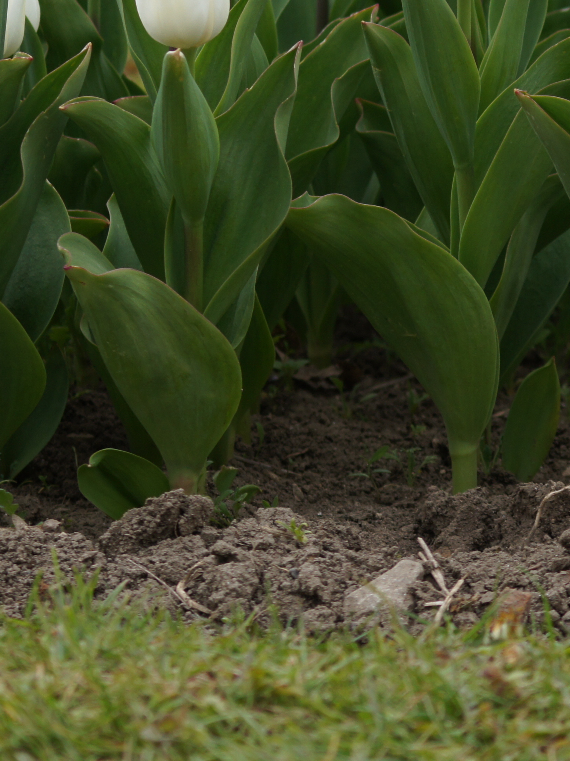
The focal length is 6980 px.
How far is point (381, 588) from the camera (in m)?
3.71
